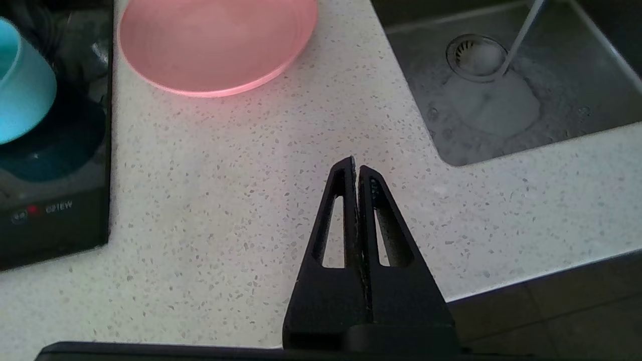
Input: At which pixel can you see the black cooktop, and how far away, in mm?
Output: (55, 220), 274 millimetres
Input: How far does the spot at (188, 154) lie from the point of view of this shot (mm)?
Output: 293
